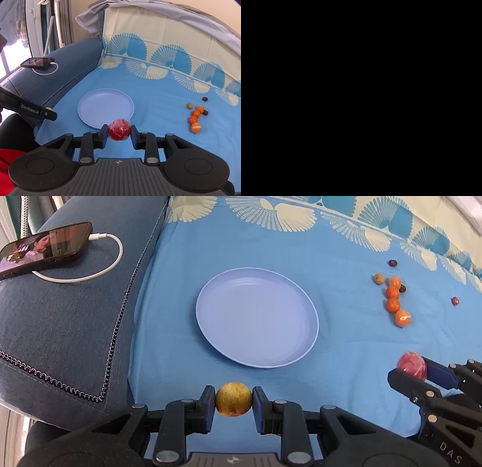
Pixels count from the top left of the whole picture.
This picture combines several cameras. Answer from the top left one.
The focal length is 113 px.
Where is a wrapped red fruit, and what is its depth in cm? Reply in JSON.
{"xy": [119, 129], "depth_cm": 12.3}
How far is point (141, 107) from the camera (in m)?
0.433
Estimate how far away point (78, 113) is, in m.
0.386
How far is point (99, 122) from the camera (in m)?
0.362
